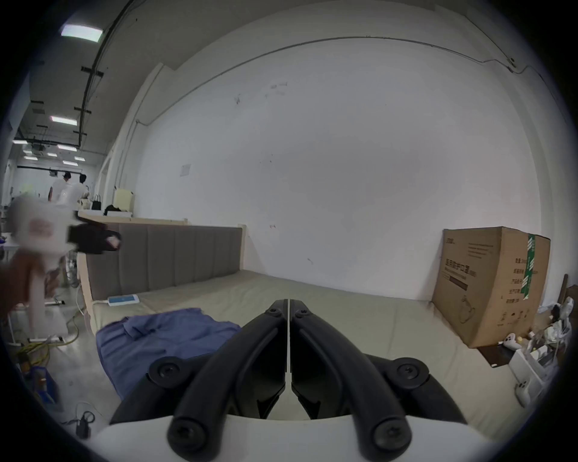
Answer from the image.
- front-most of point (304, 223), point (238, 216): Point (304, 223).
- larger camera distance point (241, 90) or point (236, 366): Point (241, 90).
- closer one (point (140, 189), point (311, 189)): Point (311, 189).
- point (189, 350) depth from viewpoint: 0.35m.
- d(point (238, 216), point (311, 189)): 0.69m.
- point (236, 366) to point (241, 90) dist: 2.37m.
